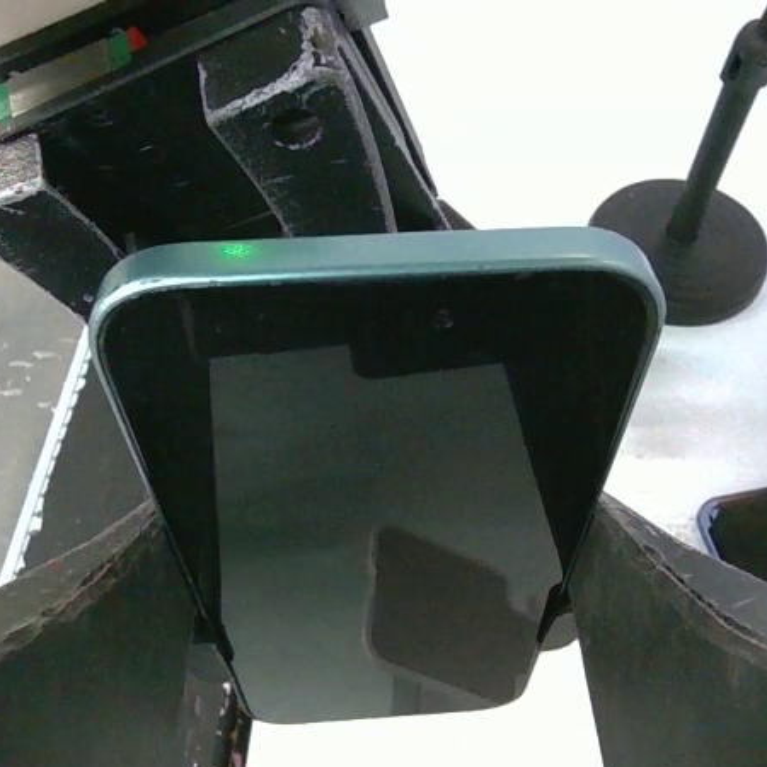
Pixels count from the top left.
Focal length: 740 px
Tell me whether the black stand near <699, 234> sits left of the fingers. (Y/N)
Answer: N
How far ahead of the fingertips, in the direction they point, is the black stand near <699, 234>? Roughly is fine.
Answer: ~29 centimetres
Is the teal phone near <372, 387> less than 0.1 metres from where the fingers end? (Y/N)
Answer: Y
